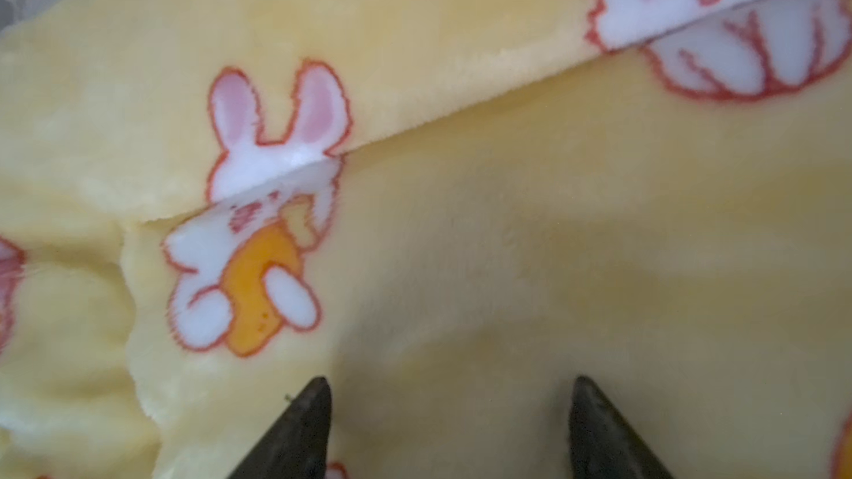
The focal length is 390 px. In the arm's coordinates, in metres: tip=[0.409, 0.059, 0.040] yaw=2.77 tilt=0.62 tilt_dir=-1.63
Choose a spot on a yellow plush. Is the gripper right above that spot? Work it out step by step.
Yellow plush: at (240, 186)
Spot straight below the gripper: (453, 408)
Offset right in the image ≈ -0.063 m
Offset up in the image ≈ 0.053 m
Image right, in the arm's axes = (cos(yaw), sin(yaw)) = (cos(2.77), sin(2.77)) = (-0.932, 0.363)
Image up, in the arm's axes = (-sin(yaw), cos(yaw)) = (-0.363, -0.932)
Move = offset right · image right + offset up · image up = -0.063 · (-0.932, 0.363) + 0.053 · (-0.363, -0.932) = (0.039, -0.072) m
Target = tip + move = (0.409, 0.059) + (0.039, -0.072) = (0.448, -0.013) m
Length of the move = √(0.039² + (-0.072)²) = 0.082 m
Lined up (within 0.02 m)? 0.082 ≥ 0.02, so no
